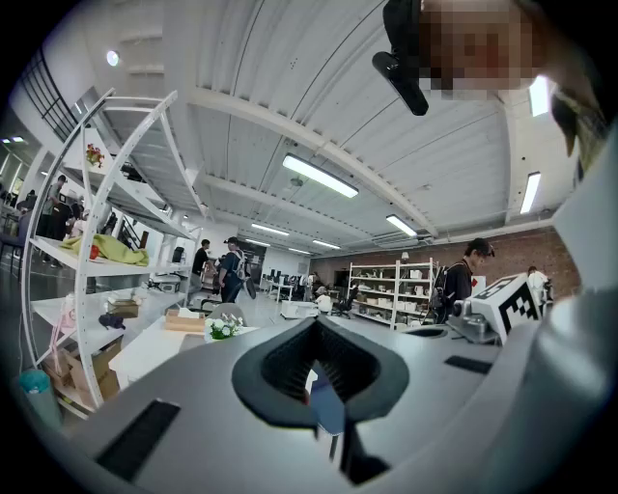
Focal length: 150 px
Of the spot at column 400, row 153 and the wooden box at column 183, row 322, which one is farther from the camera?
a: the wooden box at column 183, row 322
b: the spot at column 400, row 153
b

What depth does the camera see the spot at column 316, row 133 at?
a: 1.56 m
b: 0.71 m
a

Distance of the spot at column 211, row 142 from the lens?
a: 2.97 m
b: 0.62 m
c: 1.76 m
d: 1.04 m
c

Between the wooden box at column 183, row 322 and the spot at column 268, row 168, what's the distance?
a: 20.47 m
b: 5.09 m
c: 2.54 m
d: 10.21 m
c

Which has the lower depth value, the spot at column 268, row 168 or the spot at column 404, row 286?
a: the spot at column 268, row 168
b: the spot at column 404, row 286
a

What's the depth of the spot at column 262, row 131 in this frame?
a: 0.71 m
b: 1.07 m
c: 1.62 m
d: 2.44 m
c

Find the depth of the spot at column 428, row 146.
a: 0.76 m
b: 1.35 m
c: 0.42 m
b

